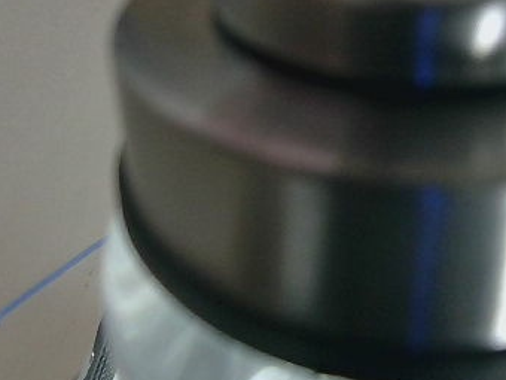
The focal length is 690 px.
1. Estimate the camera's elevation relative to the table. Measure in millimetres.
The camera is at 181 mm.
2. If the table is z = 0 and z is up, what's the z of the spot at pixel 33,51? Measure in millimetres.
Its height is 0 mm.
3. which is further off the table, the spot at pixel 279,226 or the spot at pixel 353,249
The spot at pixel 353,249 is higher.
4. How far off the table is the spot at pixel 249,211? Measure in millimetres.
It's 149 mm up.
